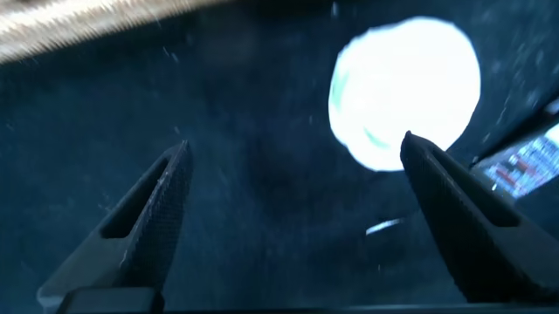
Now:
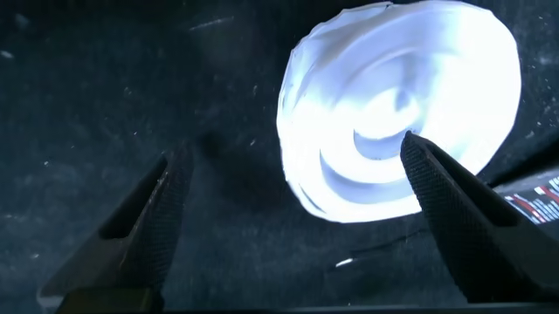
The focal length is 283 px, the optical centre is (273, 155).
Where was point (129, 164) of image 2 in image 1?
[228, 134]
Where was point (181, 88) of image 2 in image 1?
[268, 81]
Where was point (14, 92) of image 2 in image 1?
[171, 82]
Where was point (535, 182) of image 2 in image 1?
[510, 153]
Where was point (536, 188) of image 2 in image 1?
[510, 159]
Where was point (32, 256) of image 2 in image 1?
hidden
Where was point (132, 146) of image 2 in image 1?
[232, 121]
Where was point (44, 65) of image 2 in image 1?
[192, 65]
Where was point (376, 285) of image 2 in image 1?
[400, 254]
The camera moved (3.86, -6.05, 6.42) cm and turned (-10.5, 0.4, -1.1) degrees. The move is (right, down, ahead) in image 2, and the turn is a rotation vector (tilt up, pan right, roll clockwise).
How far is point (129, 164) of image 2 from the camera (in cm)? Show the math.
Match in image 1: (228, 134)
Lens distortion: small
With the camera's turn undone = (228, 134) rotated by (10.5, -0.4, 1.1) degrees = (225, 80)
Parallax in x = 225 − 129 = 96 px
Pixels from centre = 225 − 273 = -48 px
Depth = (focal length × move right − pixels from centre × move ahead) ÷ parallax = (283 × 3.86 − (-48) × 6.42) ÷ 96 = (1092.38 − (-308.16)) ÷ 96 = 1400.54 ÷ 96 = 14.6 cm
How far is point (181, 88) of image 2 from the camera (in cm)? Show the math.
Match in image 1: (268, 81)
Lens distortion: small
With the camera's turn undone = (268, 81) rotated by (10.5, -0.4, 1.1) degrees = (268, 22)
Parallax in x = 268 − 181 = 87 px
Pixels from centre = 268 − 273 = -5 px
Depth = (focal length × move right − pixels from centre × move ahead) ÷ parallax = (283 × 3.86 − (-5) × 6.42) ÷ 87 = (1092.38 − (-32.1)) ÷ 87 = 1124.48 ÷ 87 = 12.9 cm
